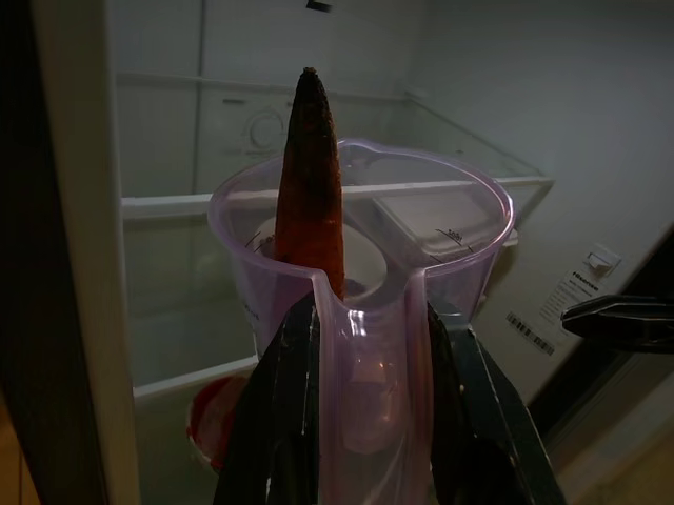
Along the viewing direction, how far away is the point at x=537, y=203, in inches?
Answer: 18.1 in
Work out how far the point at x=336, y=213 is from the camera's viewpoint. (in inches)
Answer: 4.6 in
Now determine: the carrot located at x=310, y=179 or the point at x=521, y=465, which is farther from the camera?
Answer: the carrot located at x=310, y=179
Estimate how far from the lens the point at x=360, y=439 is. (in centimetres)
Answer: 9.7 cm
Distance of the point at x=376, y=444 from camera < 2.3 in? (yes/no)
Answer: no
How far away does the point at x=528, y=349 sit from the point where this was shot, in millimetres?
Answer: 500 mm
